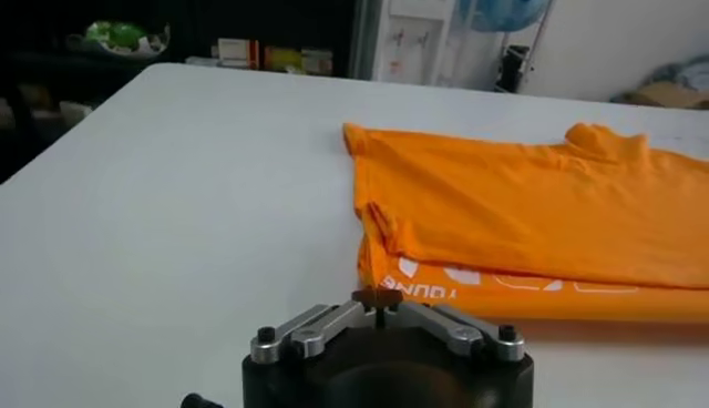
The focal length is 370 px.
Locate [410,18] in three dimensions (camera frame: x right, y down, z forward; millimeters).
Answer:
(217, -746, 1418)

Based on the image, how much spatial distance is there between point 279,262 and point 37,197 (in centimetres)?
21.4

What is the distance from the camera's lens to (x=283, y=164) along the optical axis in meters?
0.389

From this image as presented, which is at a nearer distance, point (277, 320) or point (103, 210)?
point (277, 320)

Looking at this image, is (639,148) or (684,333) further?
(639,148)

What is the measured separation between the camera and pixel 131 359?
204 millimetres

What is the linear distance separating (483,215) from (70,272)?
1.098 ft

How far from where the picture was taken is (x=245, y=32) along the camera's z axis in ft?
5.458

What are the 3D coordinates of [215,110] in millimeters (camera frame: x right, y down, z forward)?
(-182, -130, 477)

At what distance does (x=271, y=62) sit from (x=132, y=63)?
0.572 metres

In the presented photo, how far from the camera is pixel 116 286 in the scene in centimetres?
24.1

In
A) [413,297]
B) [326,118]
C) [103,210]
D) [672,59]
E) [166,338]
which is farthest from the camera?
[672,59]

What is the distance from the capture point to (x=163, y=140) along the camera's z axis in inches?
15.73

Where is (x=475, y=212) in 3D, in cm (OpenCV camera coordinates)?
(11.7, 0.2, 35.3)

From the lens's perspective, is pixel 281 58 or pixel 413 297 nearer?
pixel 413 297

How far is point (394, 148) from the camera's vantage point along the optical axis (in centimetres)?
42.3

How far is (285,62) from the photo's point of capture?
168.3cm

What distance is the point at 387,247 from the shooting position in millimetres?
296

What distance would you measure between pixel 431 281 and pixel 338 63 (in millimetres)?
1681

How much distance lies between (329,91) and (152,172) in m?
0.314

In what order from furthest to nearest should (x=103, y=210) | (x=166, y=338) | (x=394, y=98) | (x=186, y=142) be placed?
(x=394, y=98)
(x=186, y=142)
(x=103, y=210)
(x=166, y=338)

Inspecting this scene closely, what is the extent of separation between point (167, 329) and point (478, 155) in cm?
36.7

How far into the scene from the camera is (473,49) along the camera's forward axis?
73.43 inches
